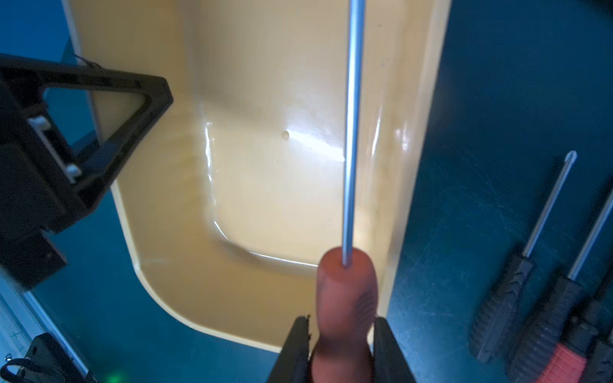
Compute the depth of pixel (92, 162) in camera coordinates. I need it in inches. Somewhere near 5.4 inches.
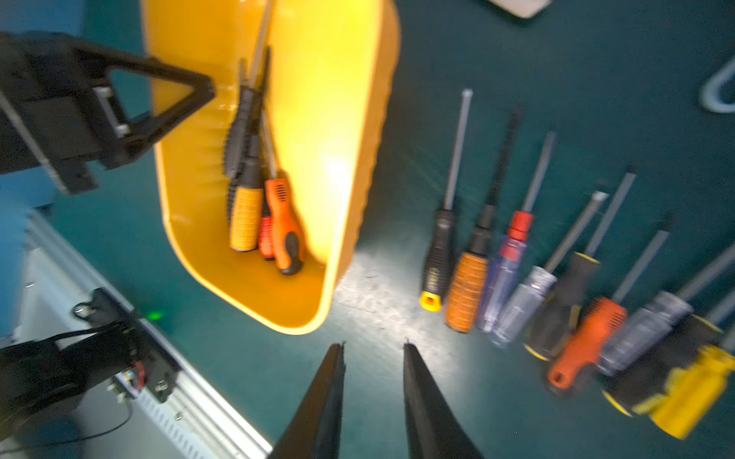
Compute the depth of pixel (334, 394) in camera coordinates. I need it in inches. Somewhere near 2.9 inches.
